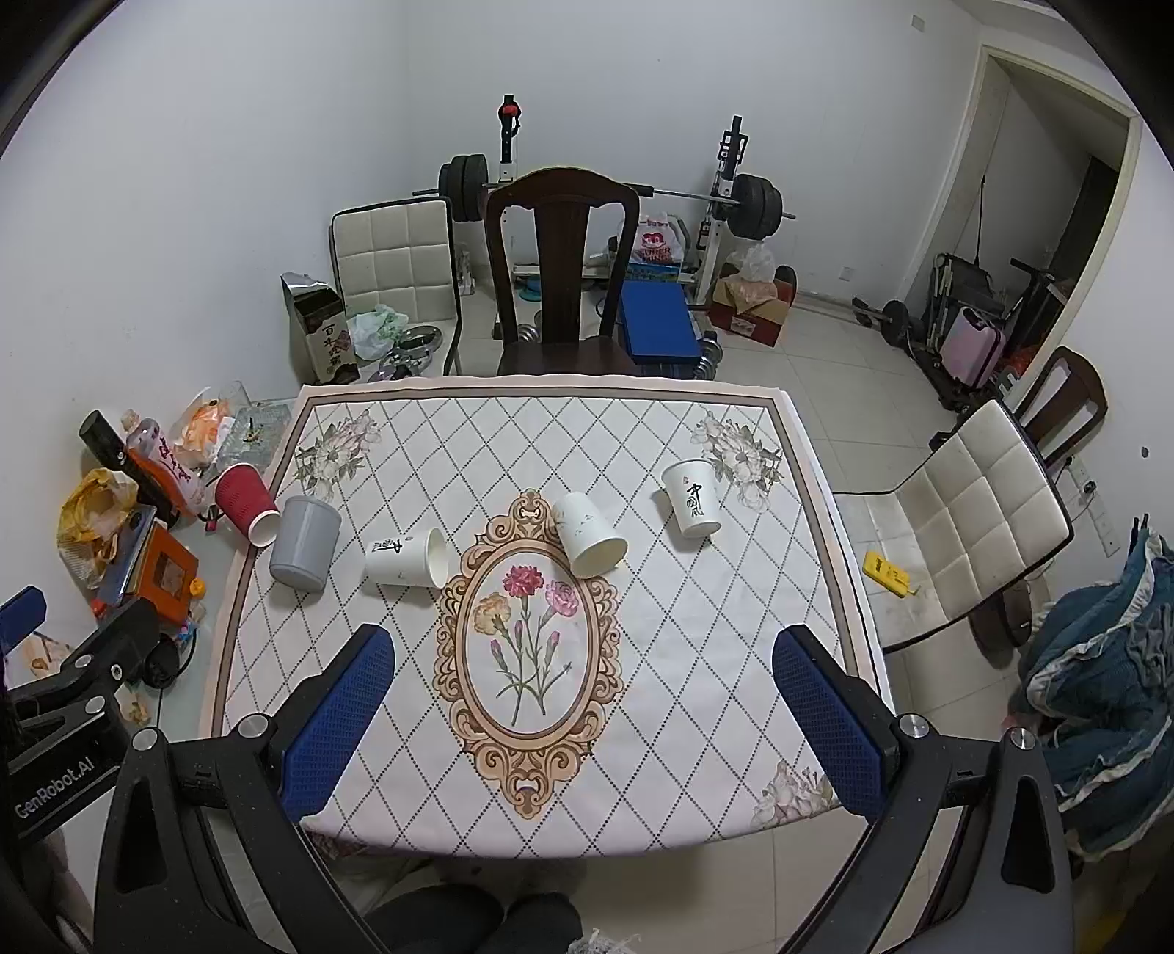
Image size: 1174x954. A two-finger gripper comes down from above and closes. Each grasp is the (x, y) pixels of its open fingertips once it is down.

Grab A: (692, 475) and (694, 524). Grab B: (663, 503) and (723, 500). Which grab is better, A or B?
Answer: B

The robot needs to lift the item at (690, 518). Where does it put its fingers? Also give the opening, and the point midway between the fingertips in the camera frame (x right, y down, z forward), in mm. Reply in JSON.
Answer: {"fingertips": [[666, 503], [721, 496]], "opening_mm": 79, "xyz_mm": [144, 2, 580]}

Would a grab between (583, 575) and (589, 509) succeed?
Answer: No

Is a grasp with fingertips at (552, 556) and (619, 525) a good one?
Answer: Yes

